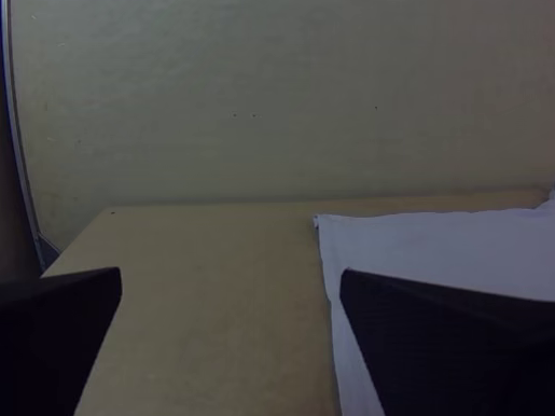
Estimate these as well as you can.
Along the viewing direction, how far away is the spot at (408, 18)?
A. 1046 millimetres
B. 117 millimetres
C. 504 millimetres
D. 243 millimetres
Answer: C
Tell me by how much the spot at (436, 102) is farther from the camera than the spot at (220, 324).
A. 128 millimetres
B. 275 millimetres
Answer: B
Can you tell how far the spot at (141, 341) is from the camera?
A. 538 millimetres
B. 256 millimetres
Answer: B
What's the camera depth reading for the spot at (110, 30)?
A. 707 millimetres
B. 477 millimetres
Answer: B
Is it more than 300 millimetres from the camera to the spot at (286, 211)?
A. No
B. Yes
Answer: B
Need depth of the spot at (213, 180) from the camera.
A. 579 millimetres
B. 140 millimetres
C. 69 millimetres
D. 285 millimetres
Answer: A
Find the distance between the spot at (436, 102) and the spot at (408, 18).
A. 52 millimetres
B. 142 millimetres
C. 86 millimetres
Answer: B
